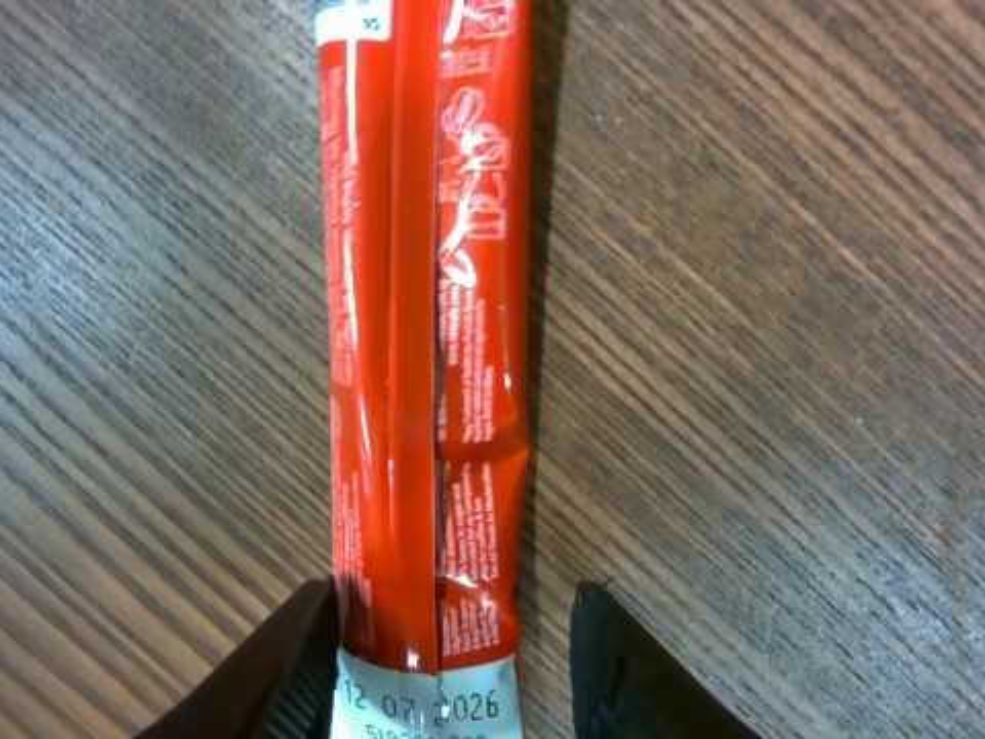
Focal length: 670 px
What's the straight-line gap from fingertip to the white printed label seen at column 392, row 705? 0.6in
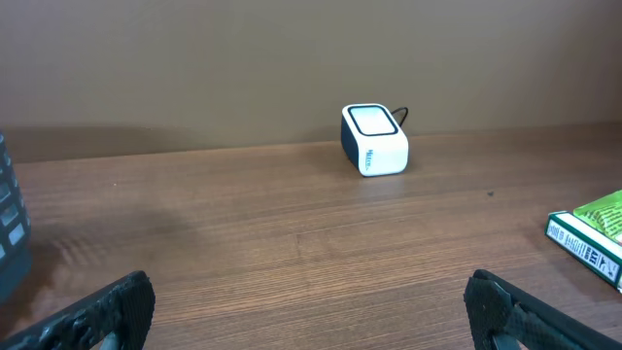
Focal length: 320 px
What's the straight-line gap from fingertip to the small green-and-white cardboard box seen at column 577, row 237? 15.8in
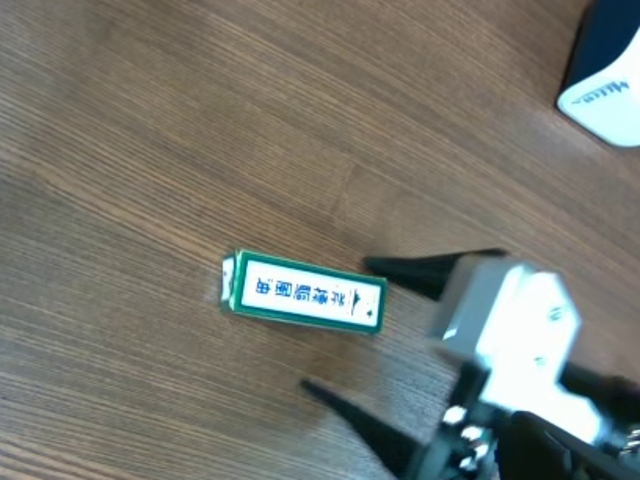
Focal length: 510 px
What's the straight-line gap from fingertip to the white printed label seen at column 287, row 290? 7.1in
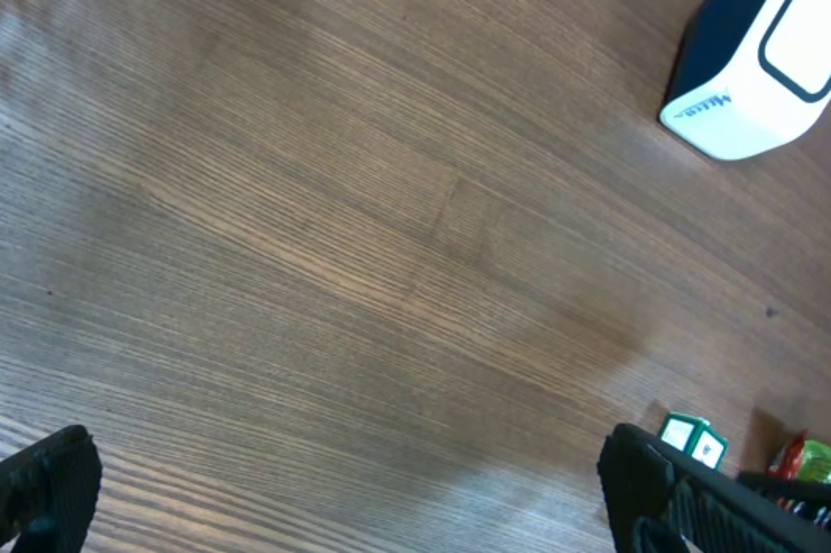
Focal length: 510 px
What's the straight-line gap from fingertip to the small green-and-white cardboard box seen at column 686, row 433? 14.5in
